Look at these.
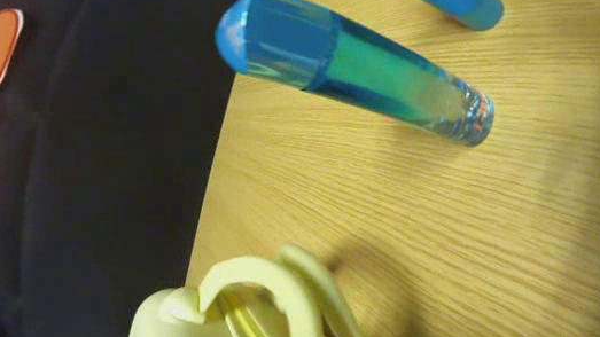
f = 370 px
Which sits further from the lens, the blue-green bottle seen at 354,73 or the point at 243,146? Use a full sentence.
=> Of the point at 243,146 and the blue-green bottle seen at 354,73, the camera is farther from the point at 243,146.
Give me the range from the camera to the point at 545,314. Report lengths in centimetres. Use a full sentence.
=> The distance from the camera to the point at 545,314 is 12.9 cm.
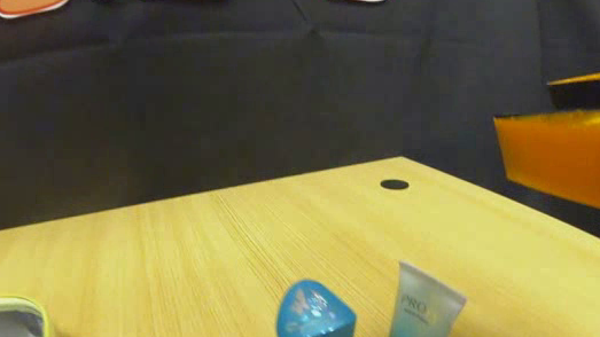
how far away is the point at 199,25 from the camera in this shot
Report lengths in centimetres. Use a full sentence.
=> The distance from the camera to the point at 199,25 comes out to 56.5 cm.
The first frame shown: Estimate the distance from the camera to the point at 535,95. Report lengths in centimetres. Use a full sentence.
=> The point at 535,95 has a depth from the camera of 15.9 cm.
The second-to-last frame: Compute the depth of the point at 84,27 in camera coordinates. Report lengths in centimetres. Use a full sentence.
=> The distance from the camera to the point at 84,27 comes out to 53.6 cm.
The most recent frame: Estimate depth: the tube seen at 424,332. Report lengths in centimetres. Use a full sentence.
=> From where the picture was taken, the tube seen at 424,332 is about 19.0 cm away.
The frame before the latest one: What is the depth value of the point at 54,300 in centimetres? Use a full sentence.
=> The distance from the camera to the point at 54,300 comes out to 54.5 cm.
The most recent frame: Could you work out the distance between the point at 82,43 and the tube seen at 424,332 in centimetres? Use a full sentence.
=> The point at 82,43 and the tube seen at 424,332 are 60.9 cm apart.
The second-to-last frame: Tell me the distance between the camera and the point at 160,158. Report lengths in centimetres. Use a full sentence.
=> The depth of the point at 160,158 is 64.1 cm.
